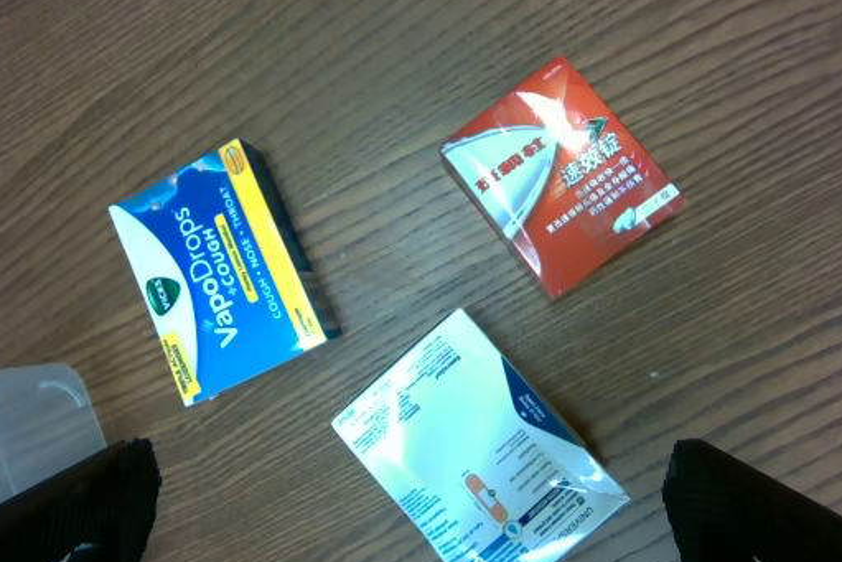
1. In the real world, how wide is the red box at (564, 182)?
Close to 7.1 centimetres.
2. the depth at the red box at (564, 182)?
Close to 23.7 centimetres.
